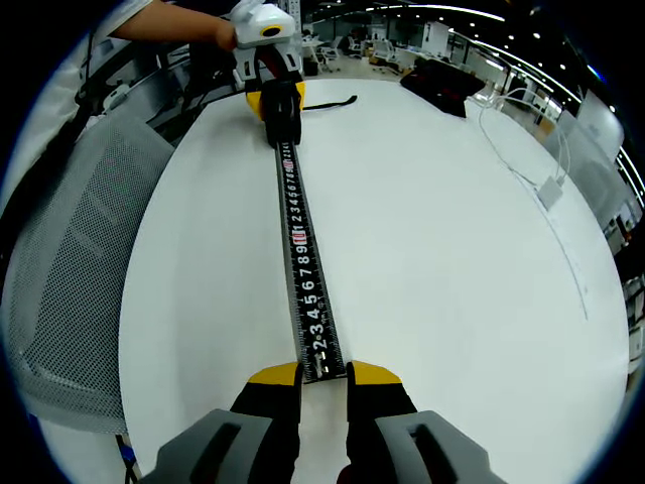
Answer this for the image: point (x=191, y=268) closer to the camera than point (x=231, y=136)?
Yes
How do point (x=488, y=135) and point (x=395, y=274) compare, which is closer to the camera?
Point (x=395, y=274)
Camera-to-point (x=300, y=96) range?
21.8 cm
